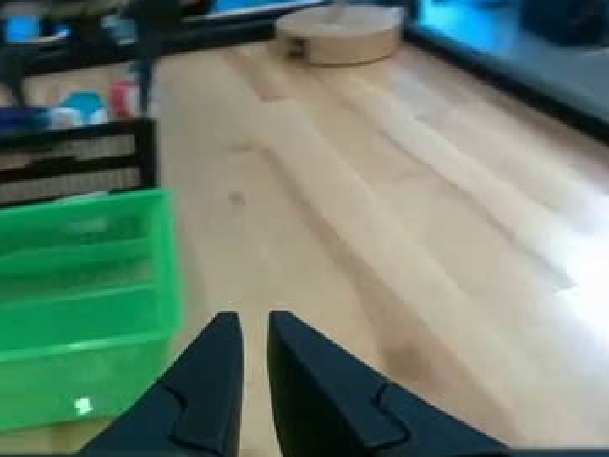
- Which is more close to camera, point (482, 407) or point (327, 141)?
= point (482, 407)
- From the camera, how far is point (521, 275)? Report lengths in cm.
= 32.5
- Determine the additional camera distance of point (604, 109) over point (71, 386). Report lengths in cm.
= 26.4
